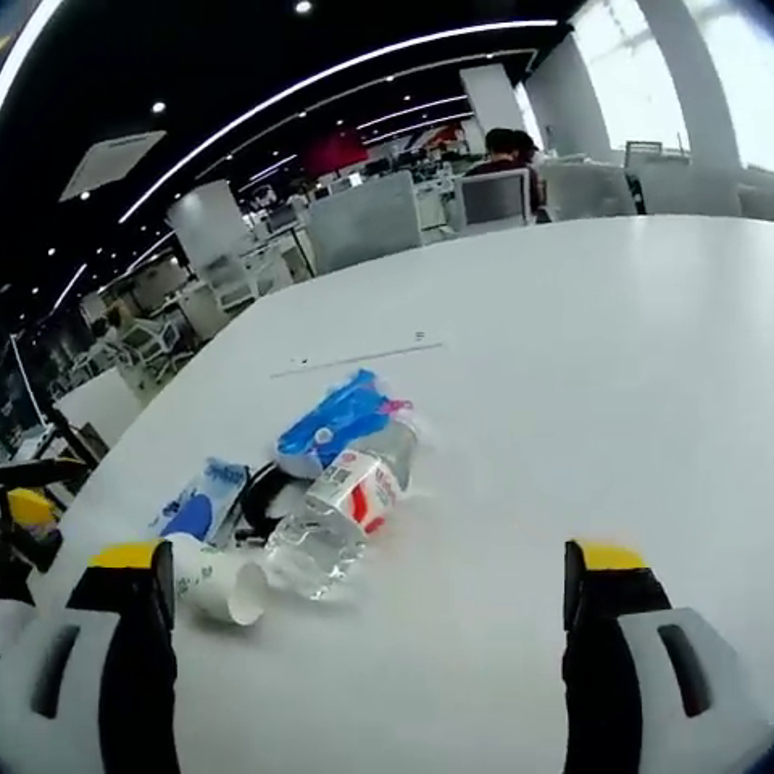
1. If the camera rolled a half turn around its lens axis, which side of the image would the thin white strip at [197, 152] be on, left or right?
right
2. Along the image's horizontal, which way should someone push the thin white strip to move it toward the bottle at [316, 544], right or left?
right
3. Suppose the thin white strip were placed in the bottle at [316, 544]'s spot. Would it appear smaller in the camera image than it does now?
no
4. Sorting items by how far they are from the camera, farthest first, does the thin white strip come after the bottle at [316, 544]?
no
